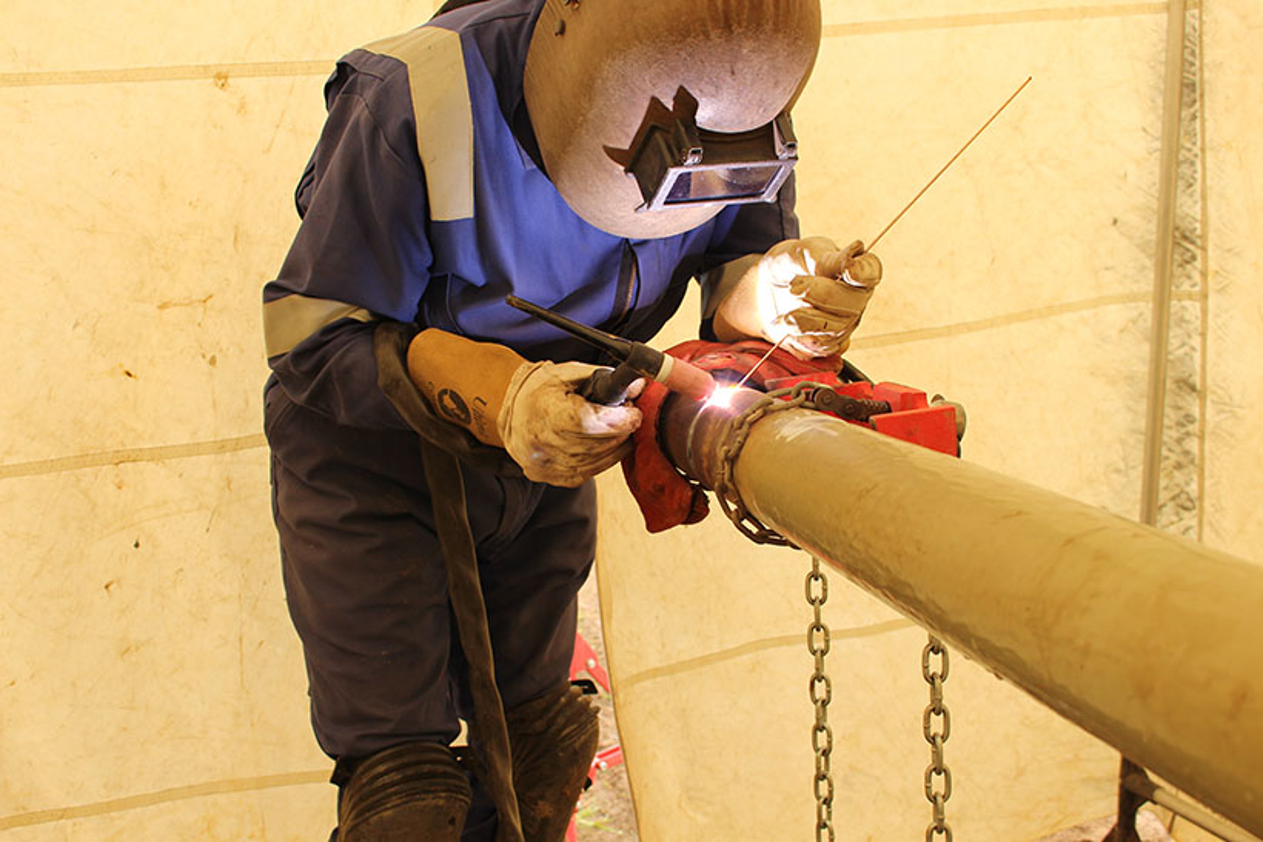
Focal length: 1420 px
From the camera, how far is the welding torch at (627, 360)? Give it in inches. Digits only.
45.3

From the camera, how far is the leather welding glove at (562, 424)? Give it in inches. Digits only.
47.7

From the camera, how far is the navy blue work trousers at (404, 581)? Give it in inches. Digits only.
58.5

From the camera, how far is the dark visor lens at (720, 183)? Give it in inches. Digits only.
50.4

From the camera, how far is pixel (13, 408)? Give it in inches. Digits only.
72.7

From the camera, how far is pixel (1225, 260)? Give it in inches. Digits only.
77.2

